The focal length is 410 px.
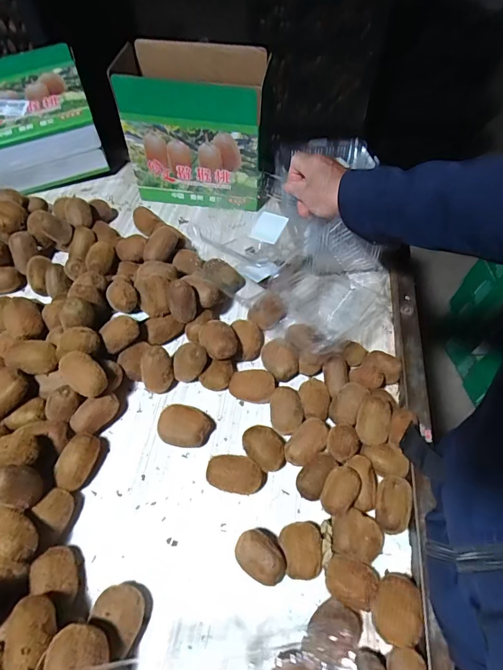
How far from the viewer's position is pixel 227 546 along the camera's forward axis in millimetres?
462

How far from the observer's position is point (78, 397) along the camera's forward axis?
1.706 ft

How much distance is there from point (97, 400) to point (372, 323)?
41.9cm

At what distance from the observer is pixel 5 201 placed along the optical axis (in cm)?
75.0

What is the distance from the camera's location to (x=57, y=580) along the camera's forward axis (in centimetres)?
41.4

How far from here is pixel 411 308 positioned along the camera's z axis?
62.4 centimetres

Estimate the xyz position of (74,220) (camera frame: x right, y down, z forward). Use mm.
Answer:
(-320, -206, 734)

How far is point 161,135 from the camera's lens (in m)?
0.72

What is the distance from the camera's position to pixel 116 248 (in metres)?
0.68

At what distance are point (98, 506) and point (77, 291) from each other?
0.939ft

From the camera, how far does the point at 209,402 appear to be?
0.57 meters

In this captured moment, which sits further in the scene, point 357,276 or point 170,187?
point 170,187

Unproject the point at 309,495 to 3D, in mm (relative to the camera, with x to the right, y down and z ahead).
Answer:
(67, 185, 472)

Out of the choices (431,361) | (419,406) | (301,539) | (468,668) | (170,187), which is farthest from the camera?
(431,361)

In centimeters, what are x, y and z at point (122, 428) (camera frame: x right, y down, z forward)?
(-17.4, 12.5, 54.9)

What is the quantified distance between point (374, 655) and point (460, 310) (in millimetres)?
1149

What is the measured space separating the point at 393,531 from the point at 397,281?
0.35 metres

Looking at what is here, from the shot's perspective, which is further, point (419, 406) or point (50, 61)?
point (50, 61)

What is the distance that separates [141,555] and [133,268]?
43.2 cm

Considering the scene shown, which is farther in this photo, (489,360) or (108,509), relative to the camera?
(489,360)

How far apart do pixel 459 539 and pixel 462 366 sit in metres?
1.20

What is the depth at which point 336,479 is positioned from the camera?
0.45 m

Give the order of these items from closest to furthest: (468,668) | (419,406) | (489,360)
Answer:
(468,668) < (419,406) < (489,360)
